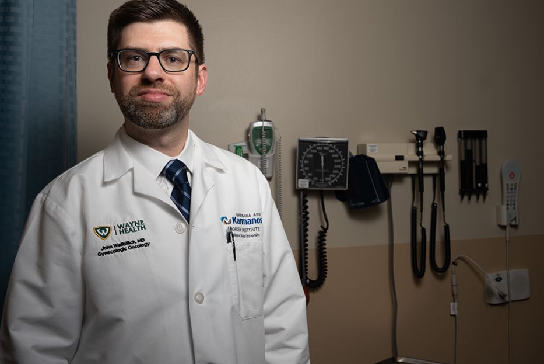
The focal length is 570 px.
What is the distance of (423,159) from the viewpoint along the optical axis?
2224 mm

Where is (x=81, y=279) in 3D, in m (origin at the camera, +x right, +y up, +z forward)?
(-0.40, -0.21, 1.25)

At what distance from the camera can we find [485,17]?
2.49 metres

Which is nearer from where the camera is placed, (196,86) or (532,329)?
(196,86)

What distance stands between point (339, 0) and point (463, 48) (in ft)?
2.12

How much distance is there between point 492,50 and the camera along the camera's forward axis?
98.5 inches

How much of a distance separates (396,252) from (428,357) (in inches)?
18.6

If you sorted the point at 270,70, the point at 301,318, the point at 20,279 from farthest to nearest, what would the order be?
1. the point at 270,70
2. the point at 301,318
3. the point at 20,279

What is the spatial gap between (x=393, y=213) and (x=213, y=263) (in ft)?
3.68

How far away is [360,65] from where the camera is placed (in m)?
2.19

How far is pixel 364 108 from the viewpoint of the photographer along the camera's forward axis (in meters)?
2.18

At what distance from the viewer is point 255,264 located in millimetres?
1426

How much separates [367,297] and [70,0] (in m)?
1.42

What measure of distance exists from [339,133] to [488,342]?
1.17 metres

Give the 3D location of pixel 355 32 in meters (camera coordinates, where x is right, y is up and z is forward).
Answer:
(0.32, 0.57, 2.18)

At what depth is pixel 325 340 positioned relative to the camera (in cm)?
207

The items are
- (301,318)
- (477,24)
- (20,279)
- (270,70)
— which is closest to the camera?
(20,279)

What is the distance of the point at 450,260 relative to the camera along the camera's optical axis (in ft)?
7.72

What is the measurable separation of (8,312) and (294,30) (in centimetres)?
134

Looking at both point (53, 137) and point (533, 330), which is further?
point (533, 330)

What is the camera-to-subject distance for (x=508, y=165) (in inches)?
98.4

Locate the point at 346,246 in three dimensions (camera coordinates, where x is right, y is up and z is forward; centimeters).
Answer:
(28, -24, 213)

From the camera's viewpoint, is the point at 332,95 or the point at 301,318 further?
the point at 332,95
